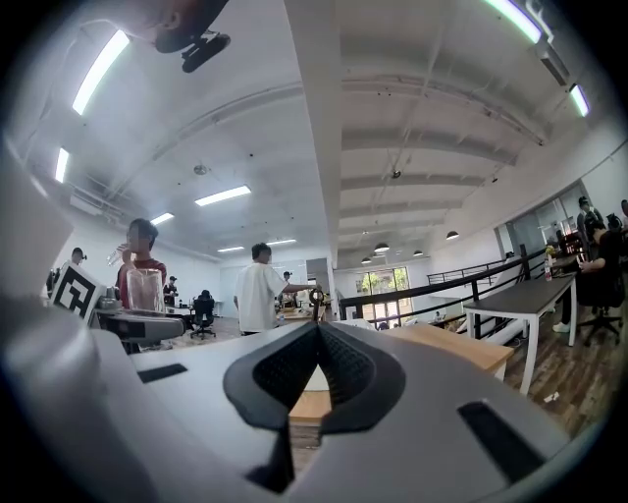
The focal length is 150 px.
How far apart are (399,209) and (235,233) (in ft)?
20.325

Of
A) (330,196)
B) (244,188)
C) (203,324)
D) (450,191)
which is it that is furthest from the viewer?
(450,191)

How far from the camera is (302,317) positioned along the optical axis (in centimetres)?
186.6

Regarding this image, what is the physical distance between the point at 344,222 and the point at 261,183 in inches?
126.26

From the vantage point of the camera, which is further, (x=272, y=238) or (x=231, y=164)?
(x=272, y=238)

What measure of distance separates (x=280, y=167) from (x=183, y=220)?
393.4 cm

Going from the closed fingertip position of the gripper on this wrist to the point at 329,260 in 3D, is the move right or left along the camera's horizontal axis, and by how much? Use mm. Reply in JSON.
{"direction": "right", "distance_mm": 456}

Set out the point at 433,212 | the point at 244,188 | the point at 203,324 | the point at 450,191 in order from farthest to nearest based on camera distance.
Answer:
the point at 433,212, the point at 450,191, the point at 203,324, the point at 244,188

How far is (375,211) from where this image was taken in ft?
15.637

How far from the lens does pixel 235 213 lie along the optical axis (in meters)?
4.219

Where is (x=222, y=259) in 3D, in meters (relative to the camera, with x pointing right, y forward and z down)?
(-4.392, 6.114, 0.491)

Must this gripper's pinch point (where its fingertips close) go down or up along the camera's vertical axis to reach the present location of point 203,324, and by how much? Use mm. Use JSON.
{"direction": "down", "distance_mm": 1800}

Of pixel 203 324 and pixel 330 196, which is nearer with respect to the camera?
pixel 330 196

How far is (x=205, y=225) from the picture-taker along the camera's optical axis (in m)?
4.531

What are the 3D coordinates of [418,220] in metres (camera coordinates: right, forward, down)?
(4.223, 5.520, -1.204)

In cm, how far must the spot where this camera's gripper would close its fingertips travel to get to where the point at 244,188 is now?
256.3

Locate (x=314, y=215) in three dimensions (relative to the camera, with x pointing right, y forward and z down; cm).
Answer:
(-12.5, 498.4, -114.1)

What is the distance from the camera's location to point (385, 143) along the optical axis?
2288 mm

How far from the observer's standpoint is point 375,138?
2286 millimetres

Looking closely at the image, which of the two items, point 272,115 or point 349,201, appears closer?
point 272,115

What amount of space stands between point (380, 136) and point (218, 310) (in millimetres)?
8204

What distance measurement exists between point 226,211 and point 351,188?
12.179 feet

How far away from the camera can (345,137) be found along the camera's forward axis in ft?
7.470

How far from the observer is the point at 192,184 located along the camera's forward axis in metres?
2.716

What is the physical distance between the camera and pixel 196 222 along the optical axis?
13.885ft

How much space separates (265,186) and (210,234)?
3.690 meters

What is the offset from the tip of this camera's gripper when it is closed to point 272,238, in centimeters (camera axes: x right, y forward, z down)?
(-195.1, 606.7, -51.8)
